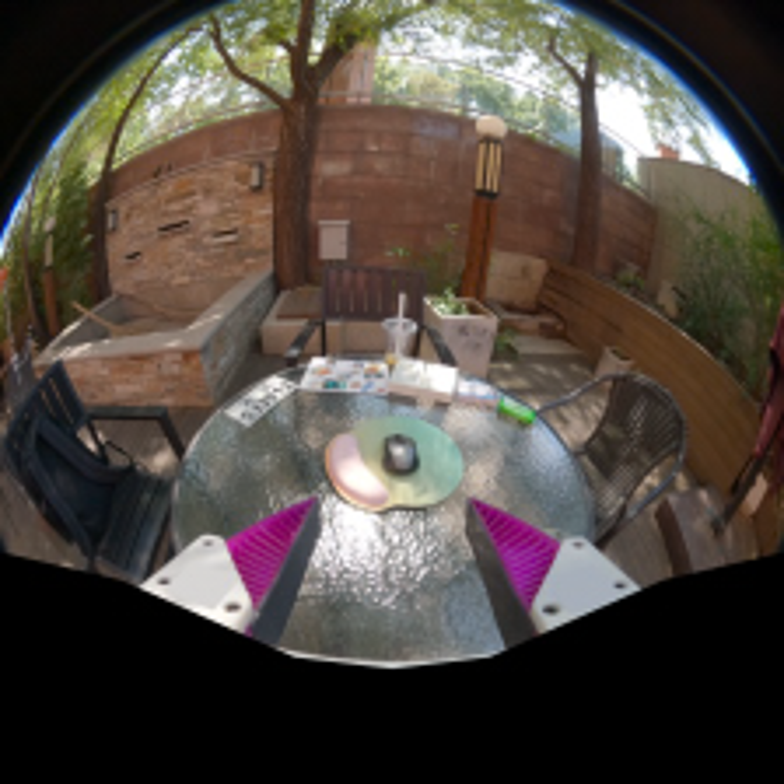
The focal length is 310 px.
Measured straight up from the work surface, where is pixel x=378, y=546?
0.0 inches
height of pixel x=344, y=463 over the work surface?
0.9 inches
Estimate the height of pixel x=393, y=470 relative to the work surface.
0.6 inches
